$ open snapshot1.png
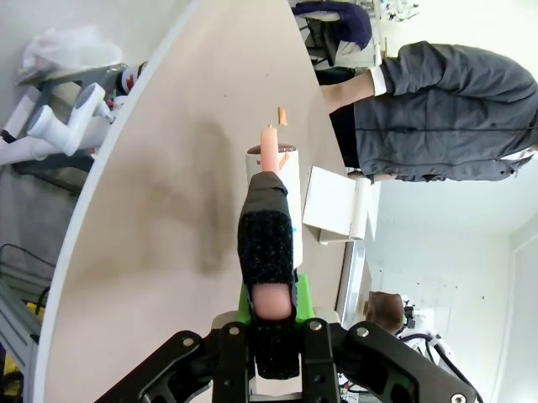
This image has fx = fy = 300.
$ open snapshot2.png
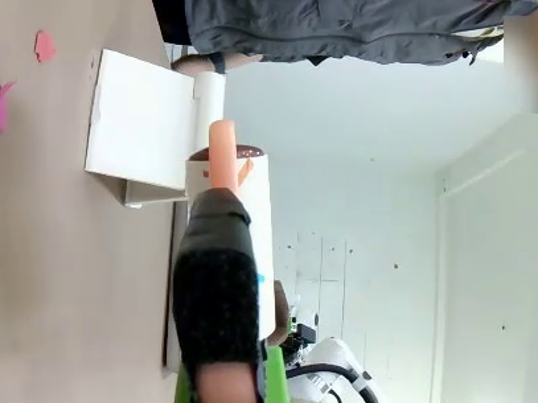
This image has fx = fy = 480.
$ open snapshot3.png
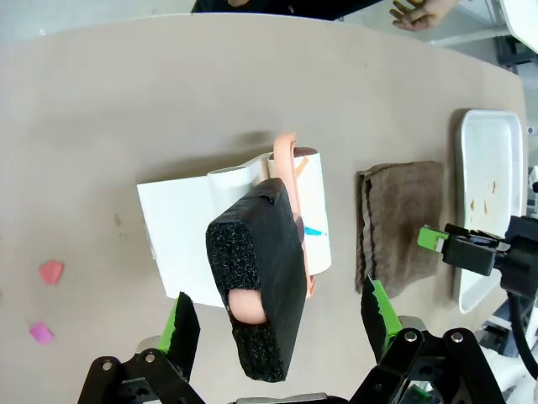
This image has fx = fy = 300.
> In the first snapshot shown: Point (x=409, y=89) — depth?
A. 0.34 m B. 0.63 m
B. 0.63 m
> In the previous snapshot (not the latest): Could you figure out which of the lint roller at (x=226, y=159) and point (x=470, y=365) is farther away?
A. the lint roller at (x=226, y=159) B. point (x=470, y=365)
B. point (x=470, y=365)
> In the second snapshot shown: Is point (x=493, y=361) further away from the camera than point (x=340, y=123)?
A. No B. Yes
A. No
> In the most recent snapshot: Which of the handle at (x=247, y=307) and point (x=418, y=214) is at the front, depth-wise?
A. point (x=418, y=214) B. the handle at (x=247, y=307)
B. the handle at (x=247, y=307)
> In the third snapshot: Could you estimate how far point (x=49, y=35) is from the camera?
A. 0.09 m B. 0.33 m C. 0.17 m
C. 0.17 m
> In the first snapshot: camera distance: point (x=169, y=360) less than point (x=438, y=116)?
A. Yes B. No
A. Yes
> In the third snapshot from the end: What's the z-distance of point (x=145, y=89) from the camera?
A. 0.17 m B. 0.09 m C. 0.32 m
A. 0.17 m
